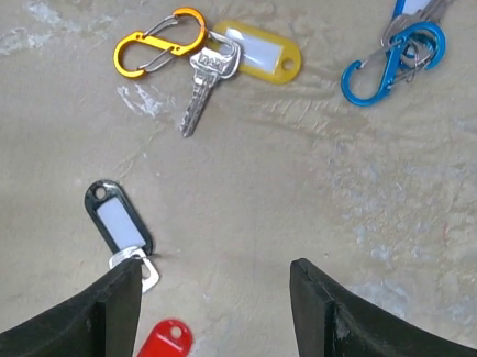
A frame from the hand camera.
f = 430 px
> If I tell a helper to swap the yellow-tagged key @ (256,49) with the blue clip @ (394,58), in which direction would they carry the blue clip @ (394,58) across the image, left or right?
Left.
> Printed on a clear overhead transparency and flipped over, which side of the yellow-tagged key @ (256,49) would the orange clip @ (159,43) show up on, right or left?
Right.
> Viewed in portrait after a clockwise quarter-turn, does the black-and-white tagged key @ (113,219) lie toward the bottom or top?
Top.
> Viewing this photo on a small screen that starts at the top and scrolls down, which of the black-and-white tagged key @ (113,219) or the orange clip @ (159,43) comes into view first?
The orange clip.
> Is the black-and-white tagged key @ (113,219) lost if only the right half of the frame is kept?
Yes.
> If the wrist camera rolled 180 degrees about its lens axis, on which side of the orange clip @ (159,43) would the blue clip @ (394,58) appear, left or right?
Left.
